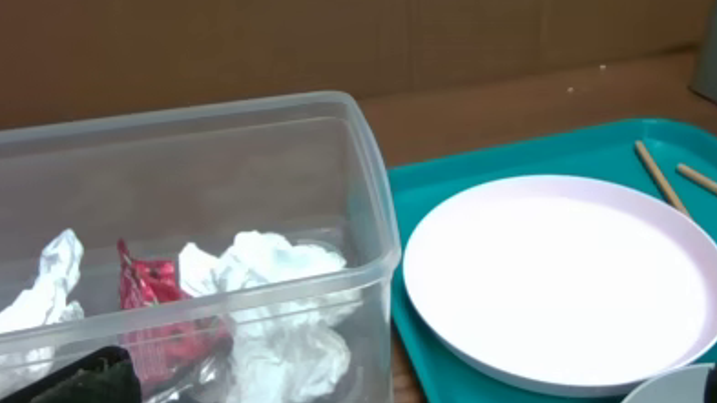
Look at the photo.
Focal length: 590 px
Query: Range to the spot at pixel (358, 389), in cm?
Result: The spot at pixel (358, 389) is at a depth of 27.2 centimeters.
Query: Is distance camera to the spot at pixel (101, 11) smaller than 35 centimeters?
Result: no
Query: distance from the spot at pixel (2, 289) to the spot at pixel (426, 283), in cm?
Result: Measured in 3D, the distance from the spot at pixel (2, 289) to the spot at pixel (426, 283) is 26.3 centimeters.
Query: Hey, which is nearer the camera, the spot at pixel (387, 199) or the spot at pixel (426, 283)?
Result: Of the spot at pixel (387, 199) and the spot at pixel (426, 283), the shallower in depth is the spot at pixel (387, 199).
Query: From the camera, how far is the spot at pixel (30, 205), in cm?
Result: Seen from the camera, the spot at pixel (30, 205) lies at a depth of 37.4 centimeters.
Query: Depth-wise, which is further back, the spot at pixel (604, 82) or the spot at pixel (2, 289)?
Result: Comparing the spot at pixel (2, 289) and the spot at pixel (604, 82), the more distant object is the spot at pixel (604, 82).
